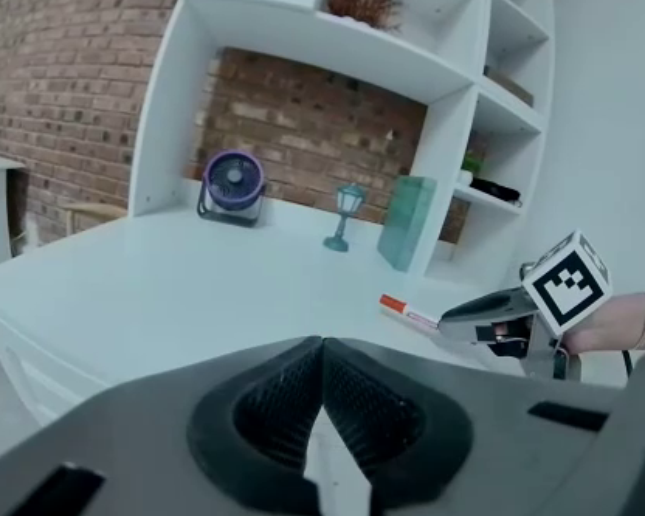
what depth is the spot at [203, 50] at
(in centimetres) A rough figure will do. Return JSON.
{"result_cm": 44}
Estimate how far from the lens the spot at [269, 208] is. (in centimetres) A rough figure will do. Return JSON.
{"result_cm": 68}
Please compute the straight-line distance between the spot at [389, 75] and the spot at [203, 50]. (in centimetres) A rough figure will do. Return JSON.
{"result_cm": 52}
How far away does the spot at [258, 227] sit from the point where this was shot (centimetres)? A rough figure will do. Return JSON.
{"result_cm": 64}
